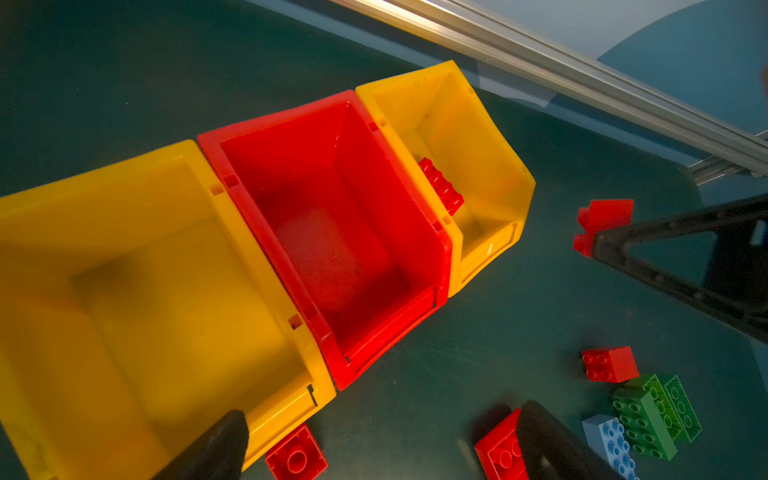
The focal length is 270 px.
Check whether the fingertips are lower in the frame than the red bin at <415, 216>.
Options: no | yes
yes
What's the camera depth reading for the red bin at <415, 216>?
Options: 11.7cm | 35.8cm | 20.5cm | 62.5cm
20.5cm
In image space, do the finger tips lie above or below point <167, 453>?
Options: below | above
above
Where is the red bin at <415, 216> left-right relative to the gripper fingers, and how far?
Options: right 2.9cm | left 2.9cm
right 2.9cm
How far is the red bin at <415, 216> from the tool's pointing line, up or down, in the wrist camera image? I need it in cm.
Up 1.9cm.
